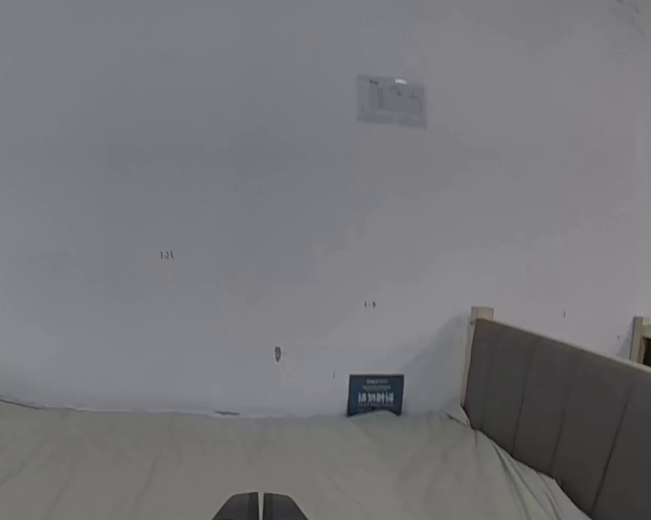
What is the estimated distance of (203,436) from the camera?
922mm

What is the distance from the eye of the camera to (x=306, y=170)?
1206mm

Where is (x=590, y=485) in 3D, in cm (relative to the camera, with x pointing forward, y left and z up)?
(55.8, -49.1, -37.1)

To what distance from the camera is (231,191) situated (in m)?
1.174

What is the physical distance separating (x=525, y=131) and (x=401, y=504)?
1.258 metres

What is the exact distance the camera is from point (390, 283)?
4.058 feet

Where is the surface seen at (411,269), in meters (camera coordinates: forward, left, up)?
(1.247, -0.264, -0.026)

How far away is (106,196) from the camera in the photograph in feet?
3.670

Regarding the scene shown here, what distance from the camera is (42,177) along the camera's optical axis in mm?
1087

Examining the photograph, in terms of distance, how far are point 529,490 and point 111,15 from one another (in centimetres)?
175.9

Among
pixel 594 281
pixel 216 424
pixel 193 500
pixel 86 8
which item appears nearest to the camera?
pixel 193 500

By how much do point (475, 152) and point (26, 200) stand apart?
1466mm

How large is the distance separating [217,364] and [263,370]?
0.140 m

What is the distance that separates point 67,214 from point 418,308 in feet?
3.726

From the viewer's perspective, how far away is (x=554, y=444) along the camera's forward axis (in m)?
0.696

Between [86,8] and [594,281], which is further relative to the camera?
[594,281]

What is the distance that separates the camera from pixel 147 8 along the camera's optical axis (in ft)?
3.727

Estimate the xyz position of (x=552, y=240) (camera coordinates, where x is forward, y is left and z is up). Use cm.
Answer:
(132.4, -80.3, 8.9)

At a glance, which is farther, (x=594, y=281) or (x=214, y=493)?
(x=594, y=281)

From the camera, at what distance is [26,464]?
0.619 m

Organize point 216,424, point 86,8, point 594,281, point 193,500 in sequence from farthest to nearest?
point 594,281 > point 86,8 > point 216,424 > point 193,500

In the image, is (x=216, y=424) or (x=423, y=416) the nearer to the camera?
(x=216, y=424)

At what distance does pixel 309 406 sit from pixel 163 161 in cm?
87.1
